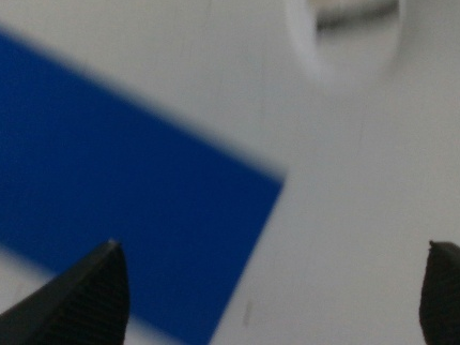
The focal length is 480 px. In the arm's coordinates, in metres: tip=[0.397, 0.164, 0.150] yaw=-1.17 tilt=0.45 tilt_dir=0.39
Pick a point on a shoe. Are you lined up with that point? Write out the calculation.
Shoe: at (347, 3)
Where the gripper would land: (257, 240)
Error right in the image: about 0.040 m
Error up in the image: about 0.109 m
Image right, in the arm's axes = (cos(yaw), sin(yaw)) = (cos(-1.17), sin(-1.17)) = (0.390, -0.921)
Image up, in the arm's axes = (-sin(yaw), cos(yaw)) = (0.921, 0.390)
Move = error right * image right + error up * image up = 0.040 * (0.390, -0.921) + 0.109 * (0.921, 0.390) = (0.116, 0.006) m
Target = tip + move = (0.397, 0.164) + (0.116, 0.006) = (0.513, 0.170) m
Distance to move = sqrt(0.116^2 + 0.006^2) = 0.116 m
Lined up (within 0.02 m)? 0.116 >= 0.02, so no
